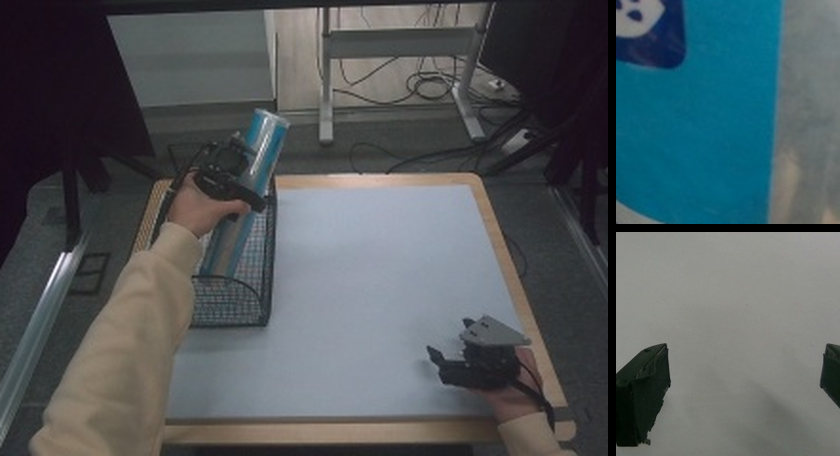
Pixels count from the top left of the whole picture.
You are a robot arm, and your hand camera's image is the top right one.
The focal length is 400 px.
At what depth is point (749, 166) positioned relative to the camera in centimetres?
5.7

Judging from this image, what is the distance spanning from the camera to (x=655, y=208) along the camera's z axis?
63 millimetres

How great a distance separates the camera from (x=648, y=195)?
0.06m

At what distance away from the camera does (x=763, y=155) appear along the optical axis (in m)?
0.06

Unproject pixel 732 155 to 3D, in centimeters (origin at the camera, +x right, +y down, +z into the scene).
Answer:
(0.1, 0.6, 5.7)

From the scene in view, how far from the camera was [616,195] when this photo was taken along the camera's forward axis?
6.7cm

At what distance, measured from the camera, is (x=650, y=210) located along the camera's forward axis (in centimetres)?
6.4

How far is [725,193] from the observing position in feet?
0.20

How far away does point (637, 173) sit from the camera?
0.06 meters

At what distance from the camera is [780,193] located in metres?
0.06
